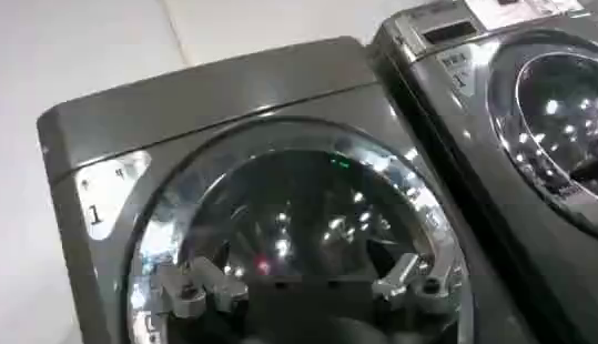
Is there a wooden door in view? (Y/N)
N
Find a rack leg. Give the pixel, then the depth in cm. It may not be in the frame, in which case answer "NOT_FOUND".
NOT_FOUND
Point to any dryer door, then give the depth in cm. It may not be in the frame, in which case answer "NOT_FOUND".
column 295, row 244, 62.9 cm
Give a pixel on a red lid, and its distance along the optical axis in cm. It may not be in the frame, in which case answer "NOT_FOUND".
NOT_FOUND
